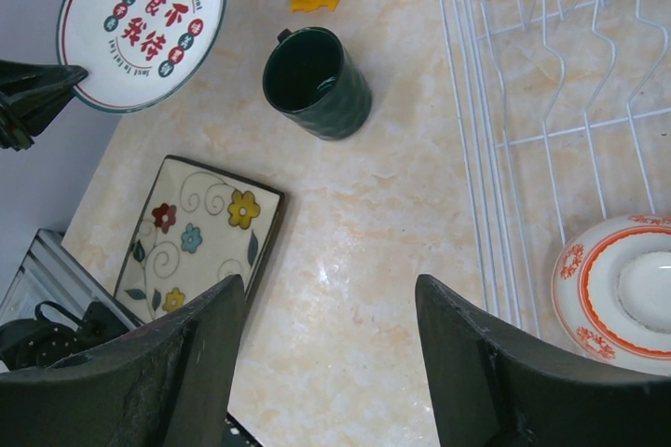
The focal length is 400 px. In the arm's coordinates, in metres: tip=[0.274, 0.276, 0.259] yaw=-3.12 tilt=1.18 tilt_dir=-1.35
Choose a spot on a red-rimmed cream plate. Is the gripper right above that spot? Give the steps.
Red-rimmed cream plate: pixel (139, 41)
Going straight down, the gripper lands at: (451, 314)
Error right in the image ~ -0.259 m
Error up in the image ~ 0.262 m
Image right, in the arm's axes = (cos(yaw), sin(yaw)) = (cos(-3.12), sin(-3.12)) = (-1.000, -0.022)
Image up, in the arm's axes = (-sin(yaw), cos(yaw)) = (0.022, -1.000)
Move = error right * image right + error up * image up = -0.259 * (-1.000, -0.022) + 0.262 * (0.022, -1.000) = (0.265, -0.256) m
New position = tip + move = (0.274, 0.276) + (0.265, -0.256) = (0.539, 0.020) m
Distance to move = sqrt(0.265**2 + (-0.256)**2) = 0.368 m
Lined up (within 0.02 m)? 0.368 >= 0.02, so no
